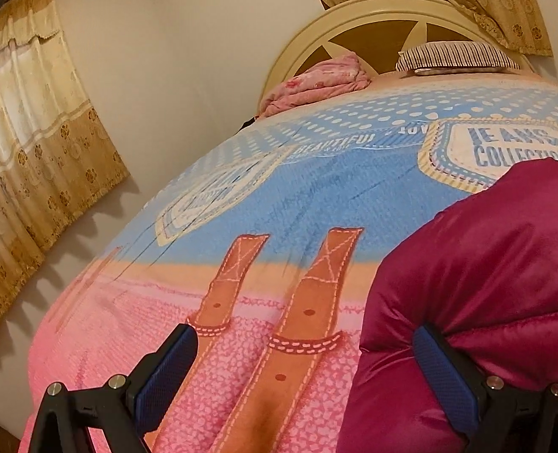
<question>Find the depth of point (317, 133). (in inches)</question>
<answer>I'd say 23.7 inches.</answer>
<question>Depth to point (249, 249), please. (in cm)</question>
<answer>29.6 centimeters, roughly.</answer>
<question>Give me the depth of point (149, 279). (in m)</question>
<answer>It's about 0.350 meters away.</answer>
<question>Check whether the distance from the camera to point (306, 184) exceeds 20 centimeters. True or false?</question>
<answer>true</answer>
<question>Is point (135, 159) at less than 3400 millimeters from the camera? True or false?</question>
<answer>true</answer>
